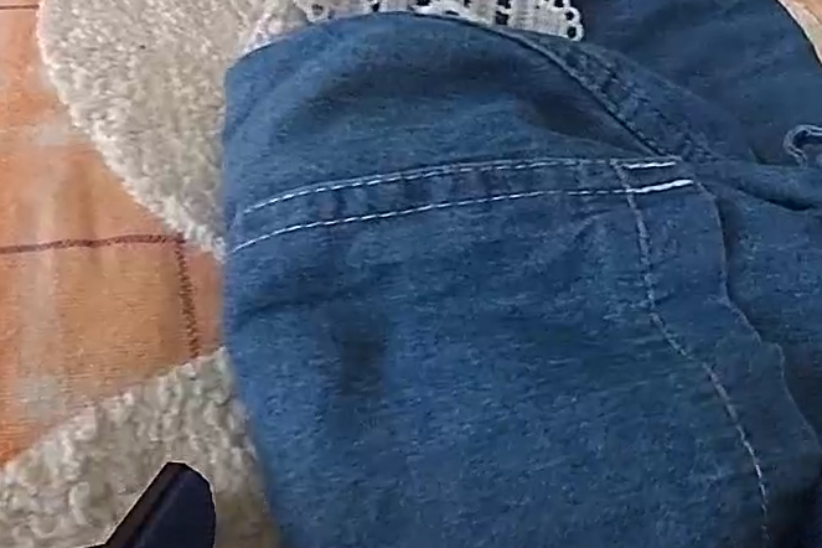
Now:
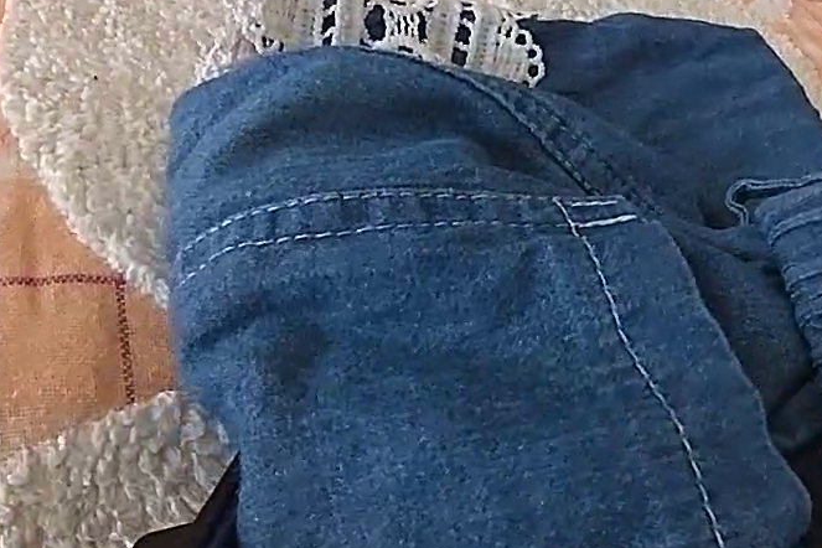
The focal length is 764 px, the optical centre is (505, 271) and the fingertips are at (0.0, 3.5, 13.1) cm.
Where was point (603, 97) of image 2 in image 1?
[639, 60]
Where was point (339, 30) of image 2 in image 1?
out of view
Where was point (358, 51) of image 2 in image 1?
[410, 16]
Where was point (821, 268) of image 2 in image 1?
out of view
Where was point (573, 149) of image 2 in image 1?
[625, 100]
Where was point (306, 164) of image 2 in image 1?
[368, 136]
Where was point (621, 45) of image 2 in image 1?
[653, 6]
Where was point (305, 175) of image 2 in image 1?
[368, 150]
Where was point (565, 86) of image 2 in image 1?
[607, 43]
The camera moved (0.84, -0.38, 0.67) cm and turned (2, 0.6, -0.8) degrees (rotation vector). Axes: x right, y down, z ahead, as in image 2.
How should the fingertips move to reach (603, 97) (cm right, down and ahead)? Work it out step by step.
Same point in image 1: (639, 60)
Lens distortion: too large to triangulate
Depth by eye ≈ 17.5 cm
Right of the camera = (x - centre x) * depth / focal length = (603 - 505) * 17.5 / 764 = 2.2 cm
Down from the camera = (y - centre y) * depth / focal length = (97 - 271) * 17.5 / 764 = -4.0 cm
From the fingertips = (right, down, depth) - fingertips = (2.2, -4.0, 17.5) - (0.0, 3.5, 13.1) = (2.2, -7.5, 4.4) cm
Between the fingers? no
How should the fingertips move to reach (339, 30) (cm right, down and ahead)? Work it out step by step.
Same point in image 1: out of view, so can't triangulate
Depth by eye ≈ 13.8 cm
Right of the camera ≈ -3.2 cm
Down from the camera ≈ -4.6 cm
From the fingertips = (right, down, depth) - fingertips = (-3.2, -4.6, 13.8) - (0.0, 3.5, 13.1) = (-3.2, -8.1, 0.7) cm
Between the fingers? no
